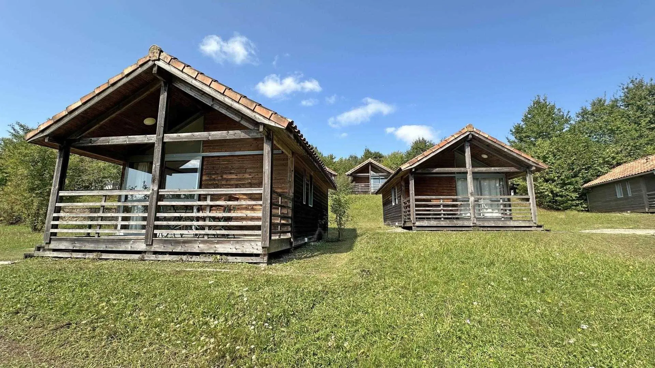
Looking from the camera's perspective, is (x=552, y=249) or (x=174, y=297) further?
(x=552, y=249)

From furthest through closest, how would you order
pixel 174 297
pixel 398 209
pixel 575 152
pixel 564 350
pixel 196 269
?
pixel 575 152 > pixel 398 209 > pixel 196 269 > pixel 174 297 > pixel 564 350

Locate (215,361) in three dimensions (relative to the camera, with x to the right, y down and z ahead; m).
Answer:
(-1.10, 1.73, 2.74)

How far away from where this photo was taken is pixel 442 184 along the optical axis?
47.9 ft

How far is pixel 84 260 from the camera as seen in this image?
240 inches

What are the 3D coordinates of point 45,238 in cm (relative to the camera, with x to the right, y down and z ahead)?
(-664, 129, 661)

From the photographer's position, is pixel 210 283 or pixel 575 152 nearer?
pixel 210 283

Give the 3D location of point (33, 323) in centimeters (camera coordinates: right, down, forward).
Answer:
(-350, 166, 335)

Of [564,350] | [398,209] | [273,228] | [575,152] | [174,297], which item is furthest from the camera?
[575,152]

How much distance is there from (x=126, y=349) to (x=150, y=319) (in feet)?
1.64

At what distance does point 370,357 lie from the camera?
2.82 metres

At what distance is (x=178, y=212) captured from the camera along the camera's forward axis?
700cm

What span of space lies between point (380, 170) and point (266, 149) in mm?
30145

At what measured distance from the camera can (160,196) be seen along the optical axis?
7086 millimetres

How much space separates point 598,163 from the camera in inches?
982

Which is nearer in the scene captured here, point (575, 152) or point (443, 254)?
point (443, 254)

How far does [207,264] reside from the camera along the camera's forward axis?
18.6 feet

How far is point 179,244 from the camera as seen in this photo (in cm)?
610

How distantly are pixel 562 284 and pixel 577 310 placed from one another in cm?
89

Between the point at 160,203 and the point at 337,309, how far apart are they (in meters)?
4.81

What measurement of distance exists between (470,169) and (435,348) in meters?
10.0

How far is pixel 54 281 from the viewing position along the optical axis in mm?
4523

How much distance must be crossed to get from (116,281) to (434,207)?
12595 mm
